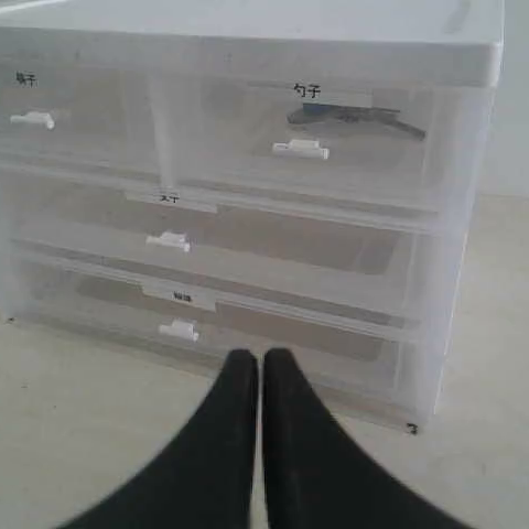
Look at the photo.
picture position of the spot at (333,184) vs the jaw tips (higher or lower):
higher
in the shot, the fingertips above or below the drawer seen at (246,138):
below
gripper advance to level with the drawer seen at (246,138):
21.1 centimetres
